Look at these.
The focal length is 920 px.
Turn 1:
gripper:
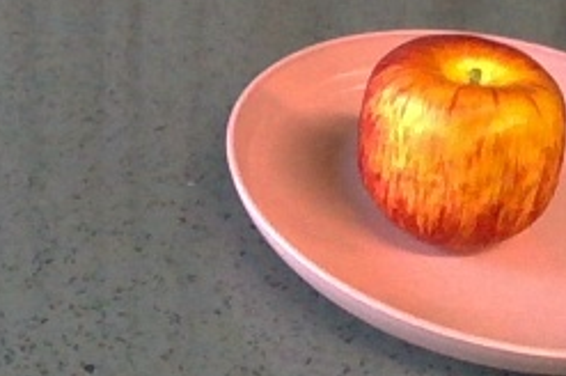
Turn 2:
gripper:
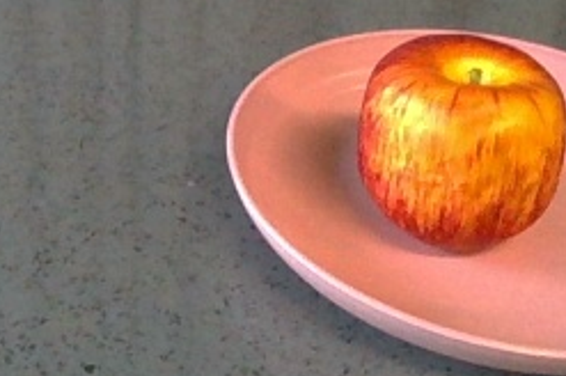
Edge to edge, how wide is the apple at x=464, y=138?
~2.6 inches
